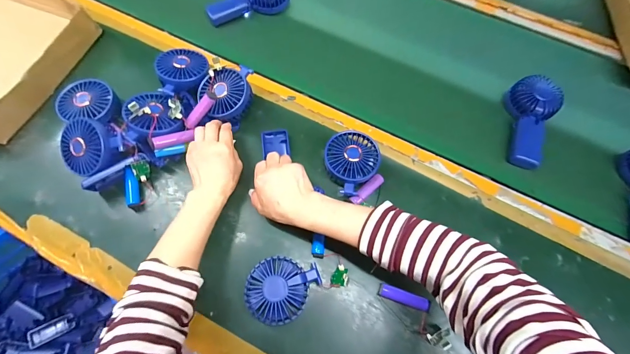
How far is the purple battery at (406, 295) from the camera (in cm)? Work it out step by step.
Edges: (379, 288), (429, 307)
Physical span ≈ 7.5 cm
Span in the image = sqrt((429 - 379)^2 + (307 - 288)^2) = 53 px
Focal length ≈ 290 px
Distance = focal length * physical span / span in the image = 290 * 7.5 / 53 = 41.0 cm
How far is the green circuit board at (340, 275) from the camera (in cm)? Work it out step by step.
Edges: (339, 263), (339, 287)
Physical span ≈ 3.3 cm
Span in the image = 287 - 263 = 24 px
Distance = focal length * physical span / span in the image = 290 * 3.3 / 24 = 39.9 cm
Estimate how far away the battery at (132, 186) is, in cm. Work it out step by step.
Edges: (129, 165), (134, 207)
Physical span ≈ 6.4 cm
Span in the image = sqrt((134 - 129)^2 + (207 - 165)^2) = 42 px
Distance = focal length * physical span / span in the image = 290 * 6.4 / 42 = 44.2 cm
